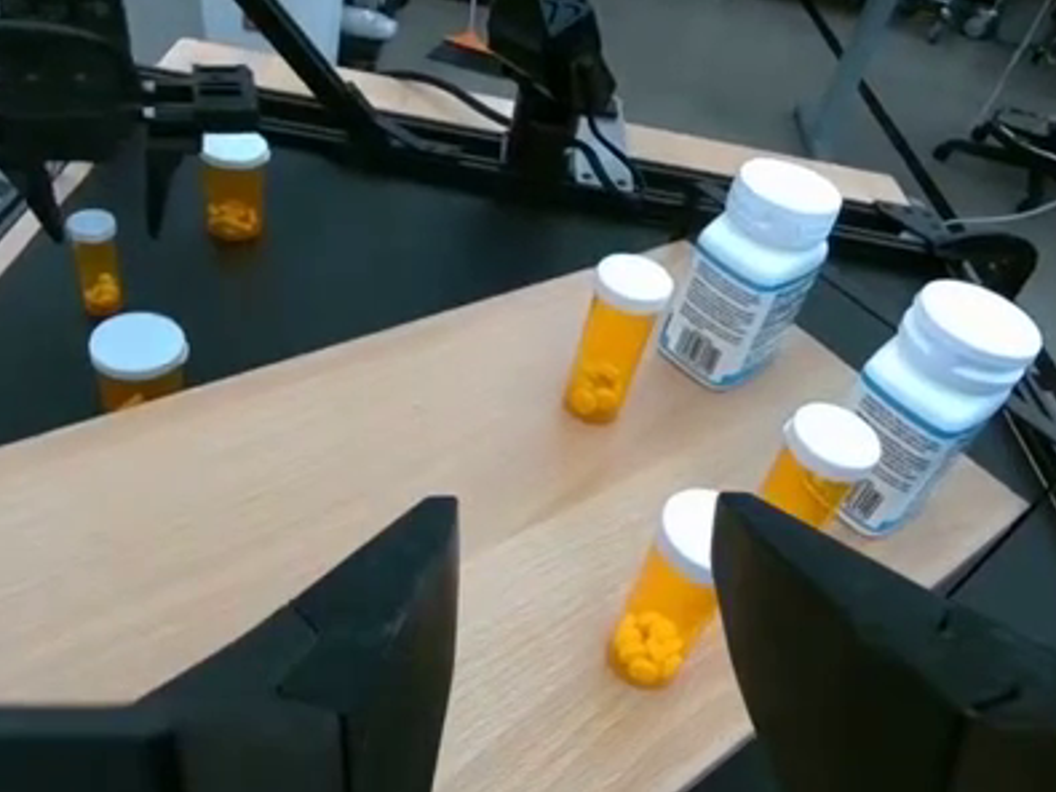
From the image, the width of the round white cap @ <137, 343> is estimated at 1.8 inches.
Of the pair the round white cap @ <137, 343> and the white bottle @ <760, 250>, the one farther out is the round white cap.
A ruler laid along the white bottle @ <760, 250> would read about 3.5 inches.
